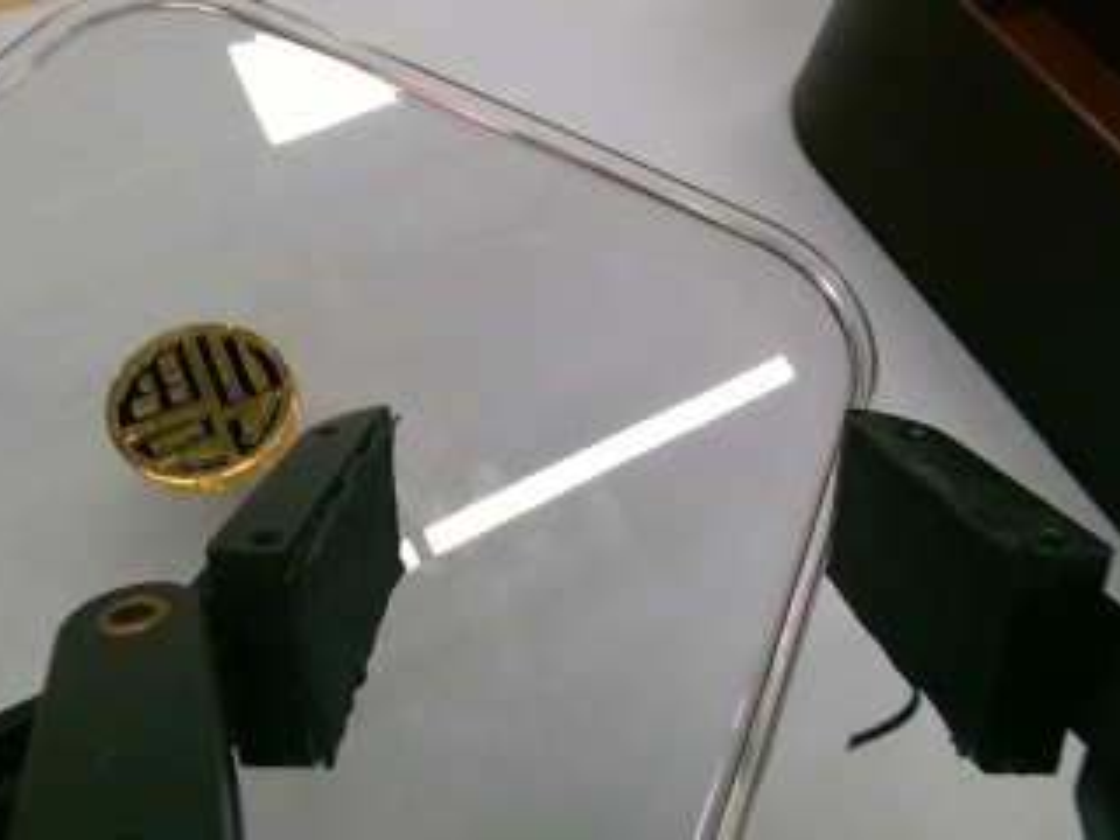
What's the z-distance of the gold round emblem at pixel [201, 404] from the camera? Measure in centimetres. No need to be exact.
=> 14
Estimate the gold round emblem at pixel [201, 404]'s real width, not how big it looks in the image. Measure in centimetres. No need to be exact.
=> 3
